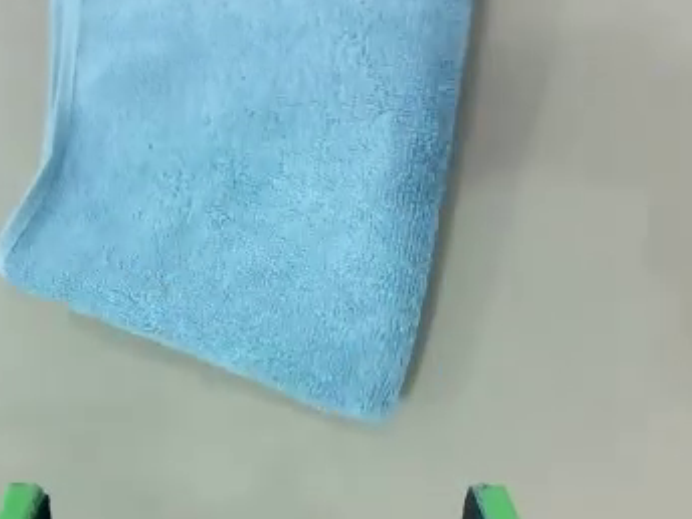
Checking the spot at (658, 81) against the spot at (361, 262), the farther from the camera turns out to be the spot at (361, 262).
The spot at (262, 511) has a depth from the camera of 30.5cm.
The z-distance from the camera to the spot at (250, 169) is 26.8cm.
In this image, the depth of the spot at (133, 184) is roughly 28.3cm.
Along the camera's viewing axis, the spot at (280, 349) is 27.0cm out.
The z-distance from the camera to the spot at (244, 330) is 27.3cm.
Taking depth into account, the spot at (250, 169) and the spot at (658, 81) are 14.7cm apart.
